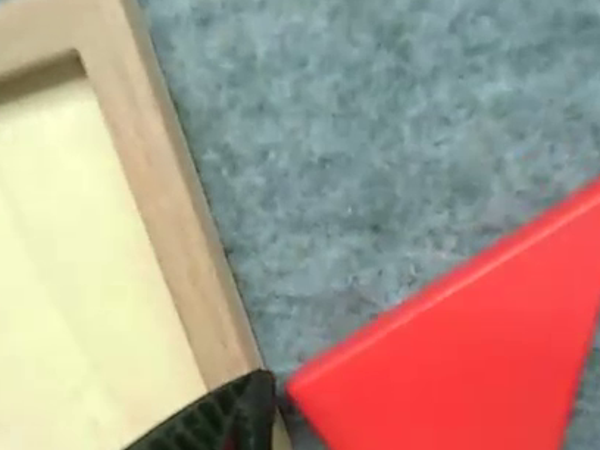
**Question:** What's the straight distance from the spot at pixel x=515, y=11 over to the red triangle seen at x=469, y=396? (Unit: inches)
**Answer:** approx 2.4 in

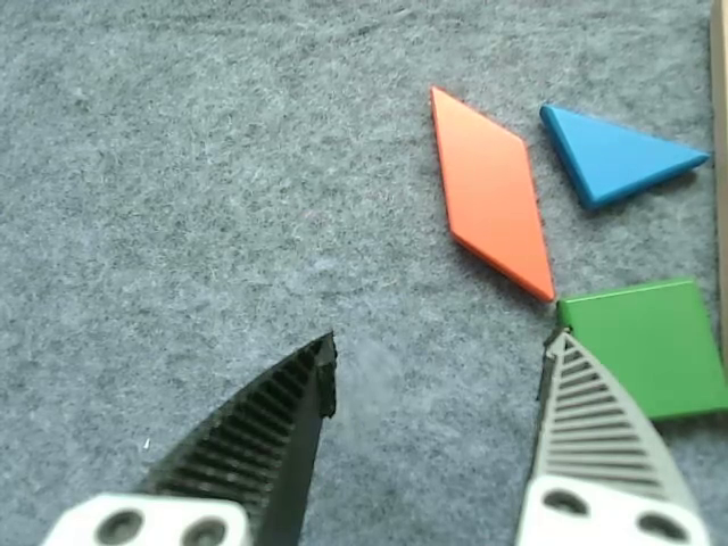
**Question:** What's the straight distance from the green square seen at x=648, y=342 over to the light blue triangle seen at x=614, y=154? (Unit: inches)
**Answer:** approx 2.1 in

